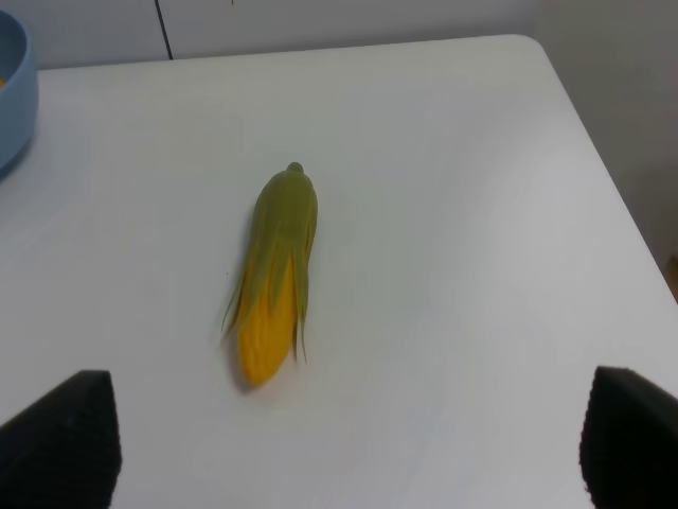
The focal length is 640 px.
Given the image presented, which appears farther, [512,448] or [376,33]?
[376,33]

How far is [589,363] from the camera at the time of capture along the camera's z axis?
0.446 meters

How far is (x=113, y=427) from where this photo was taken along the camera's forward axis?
11.7 cm

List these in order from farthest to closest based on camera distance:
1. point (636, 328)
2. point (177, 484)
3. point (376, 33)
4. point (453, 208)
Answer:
point (376, 33), point (453, 208), point (636, 328), point (177, 484)

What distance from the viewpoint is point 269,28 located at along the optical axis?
26.53 inches

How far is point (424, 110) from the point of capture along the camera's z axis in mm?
627

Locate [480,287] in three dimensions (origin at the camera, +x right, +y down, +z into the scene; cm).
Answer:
(10.5, 2.5, 48.8)

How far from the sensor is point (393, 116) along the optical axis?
623mm

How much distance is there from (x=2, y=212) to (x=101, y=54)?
217mm

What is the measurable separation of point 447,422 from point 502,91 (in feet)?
1.194

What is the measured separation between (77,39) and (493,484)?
1.864ft

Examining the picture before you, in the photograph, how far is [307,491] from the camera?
39.1cm

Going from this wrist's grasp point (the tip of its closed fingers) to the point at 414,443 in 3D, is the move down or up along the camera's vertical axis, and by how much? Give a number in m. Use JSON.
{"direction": "down", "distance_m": 0.089}

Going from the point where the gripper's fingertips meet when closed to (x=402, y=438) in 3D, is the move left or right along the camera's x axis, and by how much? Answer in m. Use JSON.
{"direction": "right", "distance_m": 0.036}

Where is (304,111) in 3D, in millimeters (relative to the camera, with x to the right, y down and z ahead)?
(-36, -139, 628)

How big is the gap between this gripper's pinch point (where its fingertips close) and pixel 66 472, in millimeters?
49

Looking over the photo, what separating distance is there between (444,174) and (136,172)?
273 millimetres

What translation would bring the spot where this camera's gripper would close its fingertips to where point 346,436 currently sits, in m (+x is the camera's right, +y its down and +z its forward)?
(0.001, 0.086, 0.293)

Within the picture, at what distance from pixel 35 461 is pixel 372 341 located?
14.84 inches

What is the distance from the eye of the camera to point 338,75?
66.6 centimetres

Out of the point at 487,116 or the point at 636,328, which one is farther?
the point at 487,116

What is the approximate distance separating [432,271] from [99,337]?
0.821ft

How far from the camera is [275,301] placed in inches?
17.07

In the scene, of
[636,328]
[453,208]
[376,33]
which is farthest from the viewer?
[376,33]

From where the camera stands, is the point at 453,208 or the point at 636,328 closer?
the point at 636,328

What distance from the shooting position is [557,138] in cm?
59.9

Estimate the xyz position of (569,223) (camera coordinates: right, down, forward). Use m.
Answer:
(0.186, -0.026, 0.530)
